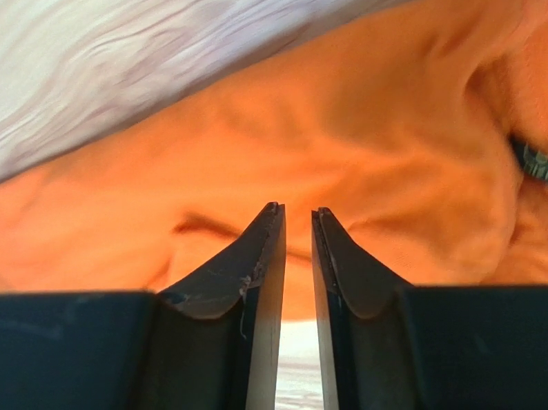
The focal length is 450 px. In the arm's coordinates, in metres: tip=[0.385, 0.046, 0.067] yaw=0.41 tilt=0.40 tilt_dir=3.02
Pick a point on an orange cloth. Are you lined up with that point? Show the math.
Orange cloth: at (360, 126)
Where the gripper would land: (327, 152)
Error right in the picture ≈ 0.011 m
Error up in the picture ≈ 0.014 m
Picture right, in the arm's axes = (cos(yaw), sin(yaw)) = (cos(0.41), sin(0.41)) = (0.917, 0.399)
Picture up, in the arm's axes = (-sin(yaw), cos(yaw)) = (-0.399, 0.917)
Move = error right · picture right + error up · picture up = 0.011 · (0.917, 0.399) + 0.014 · (-0.399, 0.917) = (0.005, 0.017) m
Goal = tip + move = (0.385, 0.046) + (0.005, 0.017) = (0.390, 0.063) m
Distance to move = √(0.005² + 0.017²) = 0.018 m
Lined up (within 0.02 m)? 0.018 < 0.02, so yes
